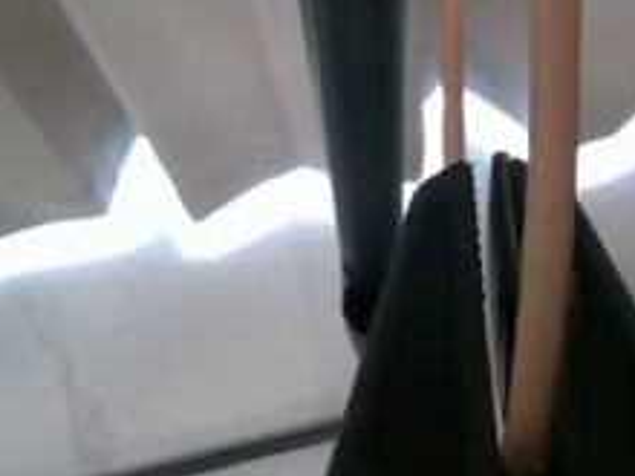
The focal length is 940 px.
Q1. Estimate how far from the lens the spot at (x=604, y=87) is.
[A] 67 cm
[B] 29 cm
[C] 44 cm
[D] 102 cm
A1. [D] 102 cm

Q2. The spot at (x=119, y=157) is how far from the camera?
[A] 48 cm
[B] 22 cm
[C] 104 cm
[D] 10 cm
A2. [C] 104 cm

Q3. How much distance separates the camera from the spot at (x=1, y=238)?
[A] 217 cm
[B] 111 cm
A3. [B] 111 cm

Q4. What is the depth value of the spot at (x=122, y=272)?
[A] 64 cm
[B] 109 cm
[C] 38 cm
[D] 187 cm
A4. [B] 109 cm

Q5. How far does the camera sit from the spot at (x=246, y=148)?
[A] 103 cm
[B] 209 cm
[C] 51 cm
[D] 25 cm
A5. [A] 103 cm

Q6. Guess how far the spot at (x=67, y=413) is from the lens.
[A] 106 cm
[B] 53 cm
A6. [A] 106 cm

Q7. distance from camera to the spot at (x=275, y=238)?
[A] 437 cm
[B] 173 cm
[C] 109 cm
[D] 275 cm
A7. [C] 109 cm

